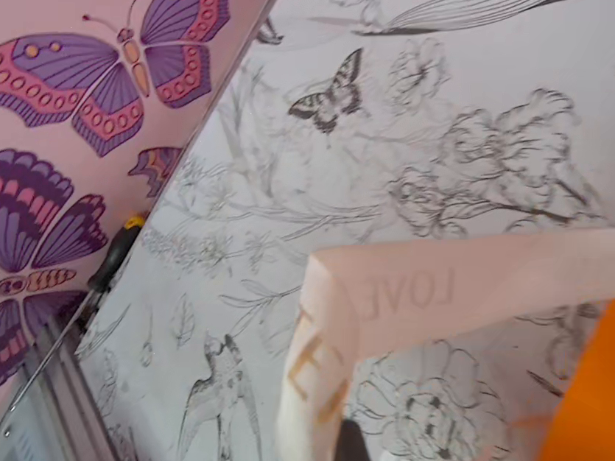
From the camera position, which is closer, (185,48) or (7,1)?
(7,1)

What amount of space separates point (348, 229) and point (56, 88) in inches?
12.83

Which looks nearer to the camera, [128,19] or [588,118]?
[588,118]

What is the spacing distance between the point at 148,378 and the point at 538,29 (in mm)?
466

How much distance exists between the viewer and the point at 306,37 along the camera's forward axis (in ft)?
1.563

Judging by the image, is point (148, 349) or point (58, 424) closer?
point (148, 349)

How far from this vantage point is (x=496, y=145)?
0.349 metres

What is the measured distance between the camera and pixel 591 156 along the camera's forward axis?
1.021ft

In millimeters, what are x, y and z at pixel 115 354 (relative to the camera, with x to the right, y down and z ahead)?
(-208, 122, 570)

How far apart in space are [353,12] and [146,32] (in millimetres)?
227

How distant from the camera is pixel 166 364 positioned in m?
0.519

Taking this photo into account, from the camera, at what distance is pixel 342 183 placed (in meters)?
0.424

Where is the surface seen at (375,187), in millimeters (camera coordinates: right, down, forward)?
(56, -35, 404)

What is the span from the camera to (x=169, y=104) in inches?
23.17

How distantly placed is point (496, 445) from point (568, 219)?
141 mm

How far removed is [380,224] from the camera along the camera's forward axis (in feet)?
1.302

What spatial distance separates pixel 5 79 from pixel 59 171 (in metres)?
0.111

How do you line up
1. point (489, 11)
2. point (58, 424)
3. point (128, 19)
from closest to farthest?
point (489, 11) → point (128, 19) → point (58, 424)

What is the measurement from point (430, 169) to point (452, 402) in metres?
0.155

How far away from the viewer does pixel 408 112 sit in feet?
1.301

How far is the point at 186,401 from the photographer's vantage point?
49.2 centimetres

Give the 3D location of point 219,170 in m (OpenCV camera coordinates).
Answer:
(-0.091, -0.061, 0.519)

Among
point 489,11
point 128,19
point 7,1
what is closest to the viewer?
point 489,11
